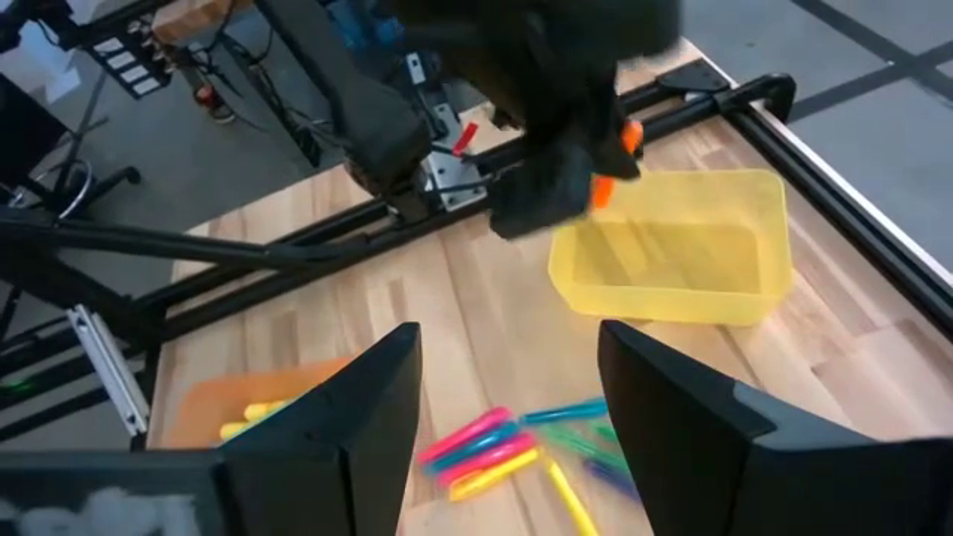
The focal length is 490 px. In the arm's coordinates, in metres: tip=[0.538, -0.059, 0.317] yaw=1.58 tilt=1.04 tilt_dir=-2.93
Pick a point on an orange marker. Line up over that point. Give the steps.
Orange marker: at (633, 133)
Going straight down, the gripper lands: below the picture
Gap right in the picture ≈ 0.056 m
Gap up in the picture ≈ 0.208 m
Picture right, in the arm's axes = (cos(yaw), sin(yaw)) = (cos(1.58), sin(1.58)) = (-0.009, 1.000)
Picture up, in the arm's axes = (-sin(yaw), cos(yaw)) = (-1.000, -0.009)
Move = gap right × picture right + gap up × picture up = 0.056 × (-0.009, 1.000) + 0.208 × (-1.000, -0.009) = (-0.209, 0.054) m
Target = tip + move = (0.538, -0.059) + (-0.209, 0.054) = (0.329, -0.005) m
Length of the move = √((-0.209)² + 0.054²) = 0.216 m
Lined up to begin with (within 0.02 m)? 0.216 ≥ 0.02, so no
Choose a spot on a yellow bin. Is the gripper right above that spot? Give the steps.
Yellow bin: at (676, 258)
Going straight down, the gripper lands: below the picture
Gap right in the picture ≈ 0.087 m
Gap up in the picture ≈ 0.234 m
Picture right, in the arm's axes = (cos(yaw), sin(yaw)) = (cos(1.58), sin(1.58)) = (-0.009, 1.000)
Picture up, in the arm's axes = (-sin(yaw), cos(yaw)) = (-1.000, -0.009)
Move = gap right × picture right + gap up × picture up = 0.087 × (-0.009, 1.000) + 0.234 × (-1.000, -0.009) = (-0.235, 0.085) m
Target = tip + move = (0.538, -0.059) + (-0.235, 0.085) = (0.303, 0.026) m
Length of the move = √((-0.235)² + 0.085²) = 0.250 m
Lined up (within 0.02 m)? 0.250 ≥ 0.02, so no
